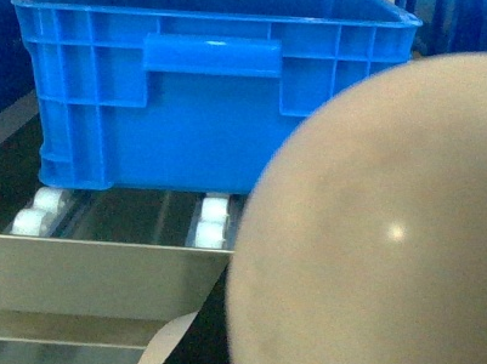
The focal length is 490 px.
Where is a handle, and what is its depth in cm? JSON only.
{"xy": [188, 55], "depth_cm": 35.7}
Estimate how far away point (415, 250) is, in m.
0.06
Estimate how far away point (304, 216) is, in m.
0.07
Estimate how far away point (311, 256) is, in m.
0.07
